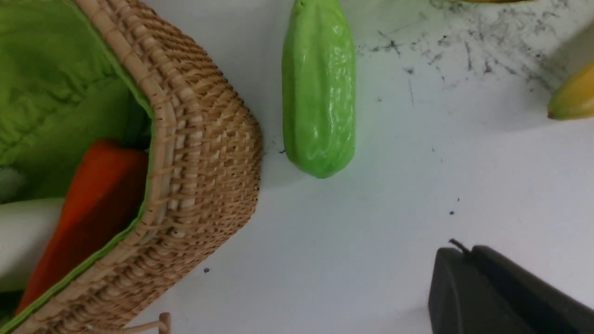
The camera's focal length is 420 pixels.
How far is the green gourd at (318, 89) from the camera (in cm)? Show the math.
Real size ≈ 4.4 cm
Edge pixels: (282, 89), (355, 89)
Size in the image = 355 - 282 = 73 px
Distance = focal length × real size / size in the image = 420 × 4.4 / 73 = 25.3 cm
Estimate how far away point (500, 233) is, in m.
0.269
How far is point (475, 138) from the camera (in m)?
0.276
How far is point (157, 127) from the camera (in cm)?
16.1
